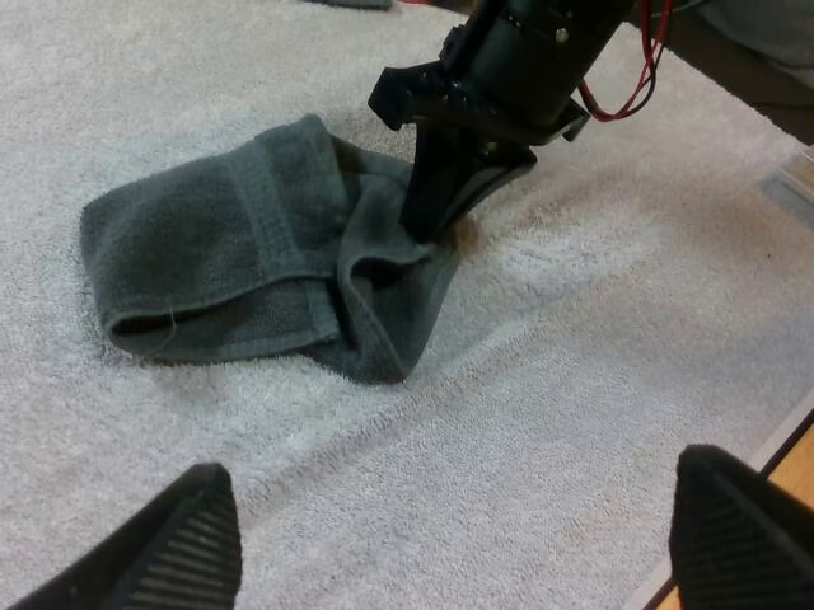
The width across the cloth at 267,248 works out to 8.0 inches.
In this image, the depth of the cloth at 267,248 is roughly 15.8 inches.
